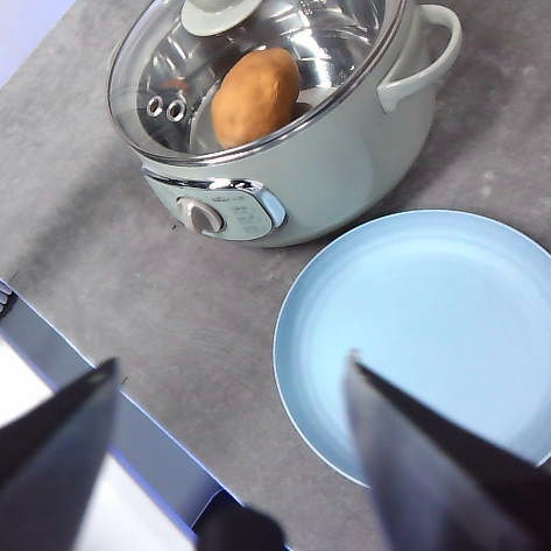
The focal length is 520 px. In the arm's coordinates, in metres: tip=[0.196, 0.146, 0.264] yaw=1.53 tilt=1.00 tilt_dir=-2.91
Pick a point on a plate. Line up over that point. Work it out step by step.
Plate: pixel (435, 341)
Where the gripper would land: (383, 519)
Error right in the image: about 0.053 m
Error up in the image: about 0.108 m
Image right, in the arm's axes = (cos(yaw), sin(yaw)) = (cos(1.53), sin(1.53)) = (0.041, 0.999)
Image up, in the arm's axes = (-sin(yaw), cos(yaw)) = (-0.999, 0.041)
Move = error right * image right + error up * image up = 0.053 * (0.041, 0.999) + 0.108 * (-0.999, 0.041) = (-0.106, 0.057) m
New position = tip + move = (0.196, 0.146) + (-0.106, 0.057) = (0.090, 0.203) m
Length of the move = sqrt((-0.106)^2 + 0.057^2) = 0.120 m
Lined up before moving (within 0.02 m)? 0.120 >= 0.02, so no
